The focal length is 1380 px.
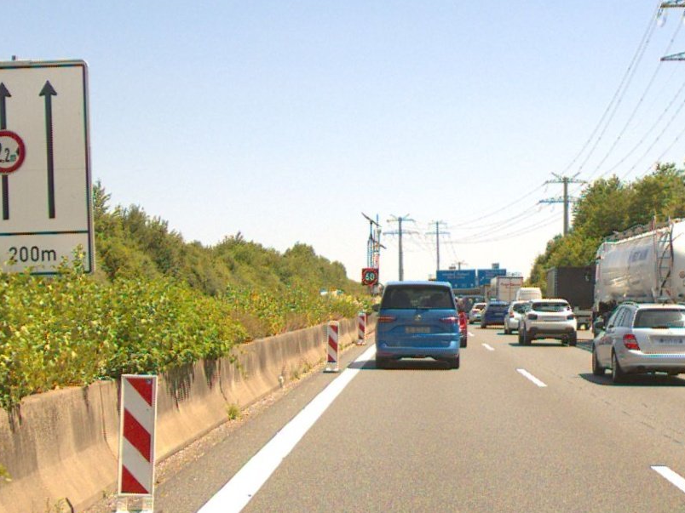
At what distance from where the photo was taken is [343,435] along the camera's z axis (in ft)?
50.4

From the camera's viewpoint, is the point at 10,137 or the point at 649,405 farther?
the point at 649,405

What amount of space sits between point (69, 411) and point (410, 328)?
19993 mm

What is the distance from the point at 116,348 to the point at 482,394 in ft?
38.5

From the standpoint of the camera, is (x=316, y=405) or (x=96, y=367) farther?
(x=316, y=405)

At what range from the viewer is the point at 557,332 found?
45.4 meters

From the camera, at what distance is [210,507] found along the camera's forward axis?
10.0 meters

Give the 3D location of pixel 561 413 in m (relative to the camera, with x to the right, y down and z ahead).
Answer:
(2.95, 2.02, 18.34)

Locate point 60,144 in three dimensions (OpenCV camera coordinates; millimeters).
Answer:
(-2728, -1040, 13636)

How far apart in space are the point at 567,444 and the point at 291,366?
1239cm

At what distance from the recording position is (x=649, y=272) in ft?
134

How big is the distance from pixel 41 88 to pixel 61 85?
0.65ft

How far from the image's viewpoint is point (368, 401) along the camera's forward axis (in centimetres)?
2052

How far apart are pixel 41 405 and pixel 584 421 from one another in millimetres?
9208

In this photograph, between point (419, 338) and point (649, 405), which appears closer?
point (649, 405)

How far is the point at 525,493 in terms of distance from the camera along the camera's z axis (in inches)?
428

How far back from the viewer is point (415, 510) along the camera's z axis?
10.0 m

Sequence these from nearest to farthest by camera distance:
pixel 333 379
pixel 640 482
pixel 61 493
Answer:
pixel 61 493
pixel 640 482
pixel 333 379

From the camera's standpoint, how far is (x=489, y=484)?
37.3 ft

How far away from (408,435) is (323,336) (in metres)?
20.1

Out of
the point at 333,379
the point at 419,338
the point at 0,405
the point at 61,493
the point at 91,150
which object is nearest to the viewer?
the point at 0,405

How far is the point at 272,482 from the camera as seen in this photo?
11.4m

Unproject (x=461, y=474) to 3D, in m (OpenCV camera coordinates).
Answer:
(1.03, 1.80, 11.87)
